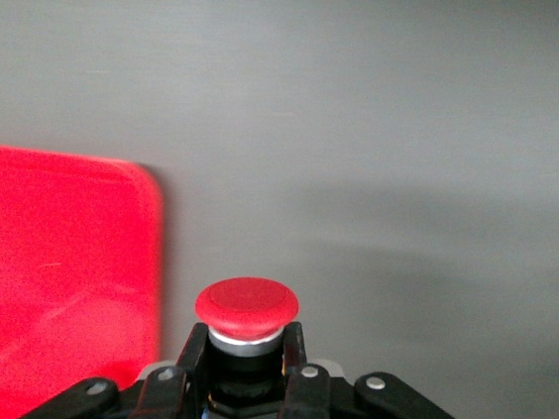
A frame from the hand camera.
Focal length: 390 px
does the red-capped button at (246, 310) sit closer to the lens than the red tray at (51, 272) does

Yes.

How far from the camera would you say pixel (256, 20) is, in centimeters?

31.2cm.

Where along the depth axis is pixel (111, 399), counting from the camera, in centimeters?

10.6cm.

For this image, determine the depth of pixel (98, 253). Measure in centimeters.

37.3cm.

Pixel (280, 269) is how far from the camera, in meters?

0.364m.

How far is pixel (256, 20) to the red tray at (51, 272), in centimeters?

31.4cm.

